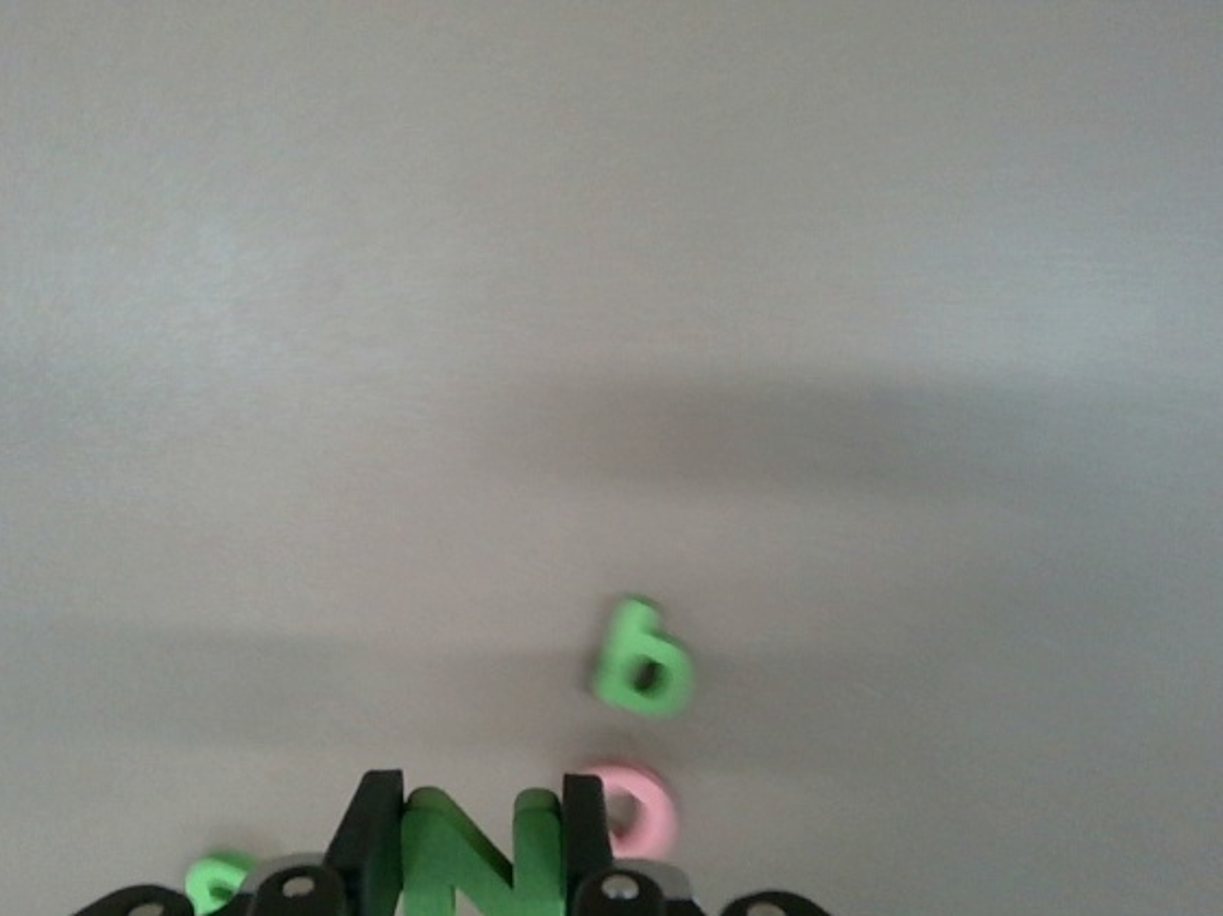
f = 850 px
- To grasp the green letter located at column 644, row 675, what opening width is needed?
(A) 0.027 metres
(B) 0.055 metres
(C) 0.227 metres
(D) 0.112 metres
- (A)
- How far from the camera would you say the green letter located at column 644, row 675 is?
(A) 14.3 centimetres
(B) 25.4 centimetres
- (B)
